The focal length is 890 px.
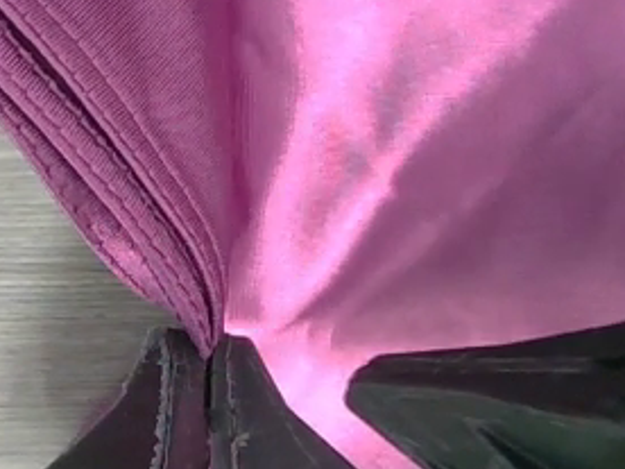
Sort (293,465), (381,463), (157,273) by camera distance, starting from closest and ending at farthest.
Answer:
(293,465) < (157,273) < (381,463)

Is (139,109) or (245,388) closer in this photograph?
(245,388)

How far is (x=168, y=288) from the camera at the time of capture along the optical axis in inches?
5.80

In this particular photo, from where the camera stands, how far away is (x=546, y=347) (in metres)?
0.206

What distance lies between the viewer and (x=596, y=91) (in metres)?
0.233

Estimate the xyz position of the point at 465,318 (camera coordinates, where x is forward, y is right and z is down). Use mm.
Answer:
(252, 42, 23)

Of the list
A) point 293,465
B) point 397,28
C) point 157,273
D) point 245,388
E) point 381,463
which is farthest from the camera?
point 381,463

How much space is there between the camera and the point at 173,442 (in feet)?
0.311

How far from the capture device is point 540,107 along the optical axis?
232 mm

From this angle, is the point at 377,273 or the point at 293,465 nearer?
the point at 293,465

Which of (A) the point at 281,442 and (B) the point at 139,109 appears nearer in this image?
(A) the point at 281,442

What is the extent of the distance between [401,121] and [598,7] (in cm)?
5.4

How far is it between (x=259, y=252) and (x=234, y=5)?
61 millimetres

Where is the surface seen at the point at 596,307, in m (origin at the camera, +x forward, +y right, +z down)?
(0.262, 0.080, 0.021)

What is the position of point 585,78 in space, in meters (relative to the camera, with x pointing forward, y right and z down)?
(0.230, 0.068, -0.039)

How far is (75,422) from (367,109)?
0.125 metres

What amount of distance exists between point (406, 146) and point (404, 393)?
2.40 inches

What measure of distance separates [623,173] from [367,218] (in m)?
0.071

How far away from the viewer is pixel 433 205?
0.236 meters

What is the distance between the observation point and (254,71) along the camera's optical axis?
207 mm

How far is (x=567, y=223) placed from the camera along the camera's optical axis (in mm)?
249

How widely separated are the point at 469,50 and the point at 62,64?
0.112 meters

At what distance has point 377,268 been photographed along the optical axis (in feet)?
0.781
